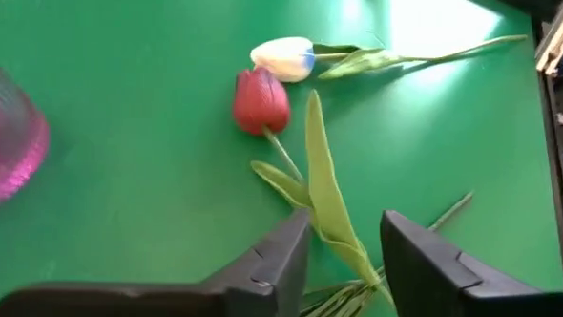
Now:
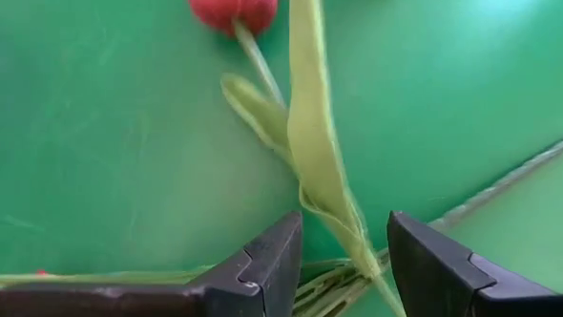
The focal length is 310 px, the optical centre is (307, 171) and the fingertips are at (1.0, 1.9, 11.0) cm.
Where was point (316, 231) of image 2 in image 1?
[331, 261]
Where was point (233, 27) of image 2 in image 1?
[264, 132]
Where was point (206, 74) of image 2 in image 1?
[240, 162]
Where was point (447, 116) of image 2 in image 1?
[396, 182]
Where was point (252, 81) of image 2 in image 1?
[272, 166]
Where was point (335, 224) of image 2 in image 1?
[345, 249]
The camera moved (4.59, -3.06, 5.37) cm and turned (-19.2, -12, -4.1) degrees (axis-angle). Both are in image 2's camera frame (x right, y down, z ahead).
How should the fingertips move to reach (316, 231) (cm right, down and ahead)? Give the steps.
Same point in image 1: (331, 261)
Lens distortion: small
Corrected for the turn = (331, 261) rotated by (19.2, 12, 4.1) degrees = (394, 160)
Parallax in x = 394 − 316 = 78 px
Pixels from centre = 394 − 307 = 87 px
Depth = (focal length × move right − pixels from centre × move ahead) / parallax = (310 × 4.59 − 87 × 5.37) / 78 = (1422.9 − 467.19) / 78 = 955.71 / 78 = 12.3 cm
Right of the camera = (x − centre x) × depth / focal length = (316 − 307) × 12.3 / 310 = 0.4 cm
Down from the camera = (y − centre y) × depth / focal length = (231 − 171) × 12.3 / 310 = 2.4 cm
Offset = (right, down, depth) − fingertips = (0.4, 2.4, 12.3) − (1.0, 1.9, 11.0) = (-0.6, 0.5, 1.3) cm
Is that point where the fingertips would close? maybe
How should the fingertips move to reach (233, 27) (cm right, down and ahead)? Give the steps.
Same point in image 1: (264, 132)
Lens distortion: small
Corrected for the turn = (264, 132) rotated by (19.2, 12, 4.1) degrees = (336, 17)
Parallax in x = 336 − 233 = 103 px
Pixels from centre = 336 − 307 = 29 px
Depth = (focal length × move right − pixels from centre × move ahead) / parallax = (310 × 4.59 − 29 × 5.37) / 103 = (1422.9 − 155.73) / 103 = 1267.17 / 103 = 12.3 cm
Right of the camera = (x − centre x) × depth / focal length = (233 − 307) × 12.3 / 310 = -2.9 cm
Down from the camera = (y − centre y) × depth / focal length = (27 − 171) × 12.3 / 310 = -5.7 cm
Offset = (right, down, depth) − fingertips = (-2.9, -5.7, 12.3) − (1.0, 1.9, 11.0) = (-3.9, -7.6, 1.3) cm
Is that point where the fingertips would close? no
